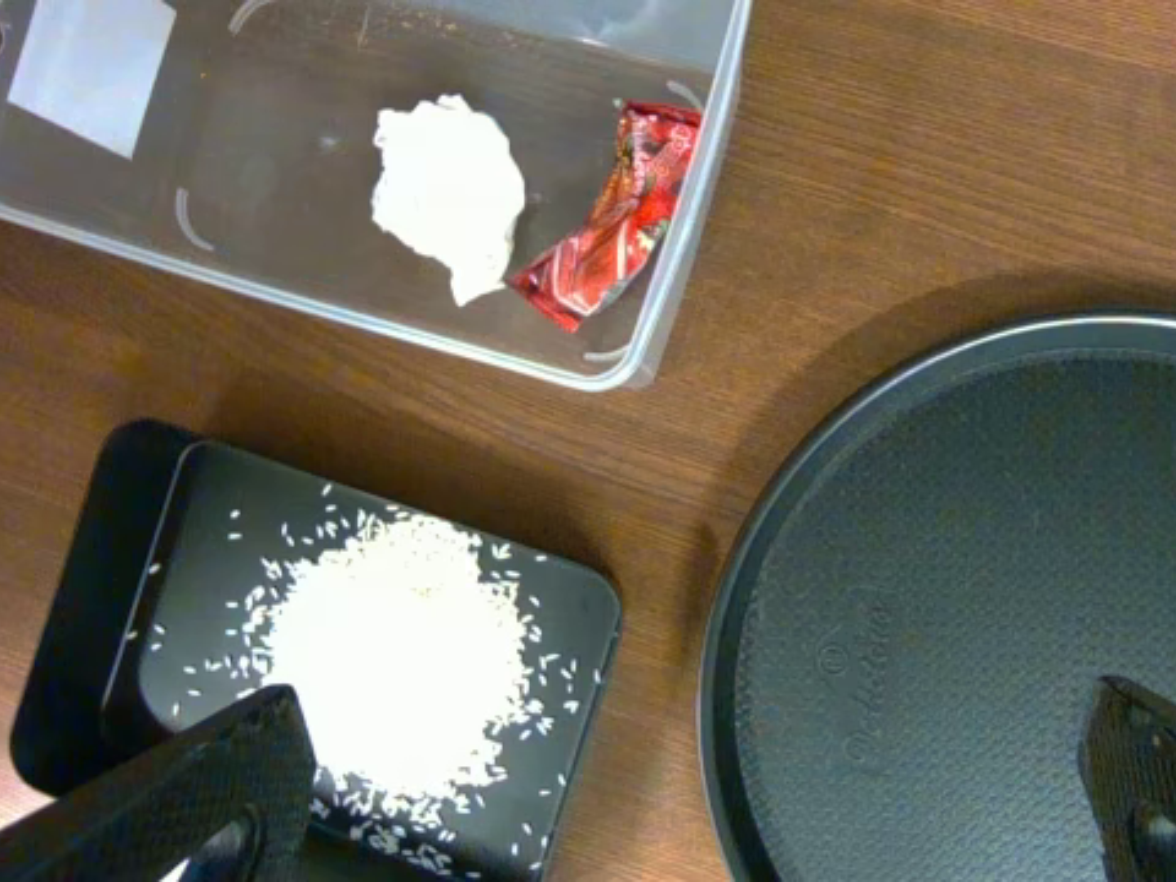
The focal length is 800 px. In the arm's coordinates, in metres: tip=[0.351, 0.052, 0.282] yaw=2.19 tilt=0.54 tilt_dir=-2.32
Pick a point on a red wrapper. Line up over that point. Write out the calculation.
Red wrapper: pixel (584, 270)
Spot straight below the gripper: (772, 560)
Error right in the image ≈ -0.089 m
Error up in the image ≈ 0.136 m
Image right, in the arm's axes = (cos(yaw), sin(yaw)) = (cos(2.19), sin(2.19)) = (-0.580, 0.814)
Image up, in the arm's axes = (-sin(yaw), cos(yaw)) = (-0.814, -0.580)
Move = error right × image right + error up × image up = -0.089 × (-0.580, 0.814) + 0.136 × (-0.814, -0.580) = (-0.059, -0.151) m
Target = tip + move = (0.351, 0.052) + (-0.059, -0.151) = (0.292, -0.099) m
Distance to move = √((-0.059)² + (-0.151)²) = 0.162 m
Lined up before moving (within 0.02 m)? 0.162 ≥ 0.02, so no
